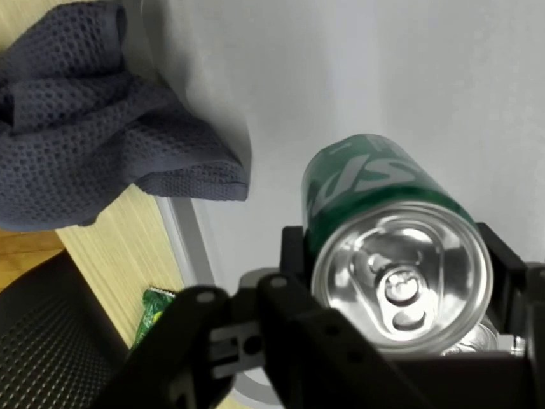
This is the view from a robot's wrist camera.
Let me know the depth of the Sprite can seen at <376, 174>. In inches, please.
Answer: In camera coordinates, the Sprite can seen at <376, 174> has a depth of 6.0 inches.
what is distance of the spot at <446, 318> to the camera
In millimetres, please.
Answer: The camera sees the spot at <446, 318> at a depth of 142 millimetres.
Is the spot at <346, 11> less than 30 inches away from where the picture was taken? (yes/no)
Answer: Yes
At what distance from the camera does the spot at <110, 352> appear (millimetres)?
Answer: The spot at <110, 352> is at a depth of 812 millimetres.
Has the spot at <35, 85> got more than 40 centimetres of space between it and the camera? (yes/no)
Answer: No
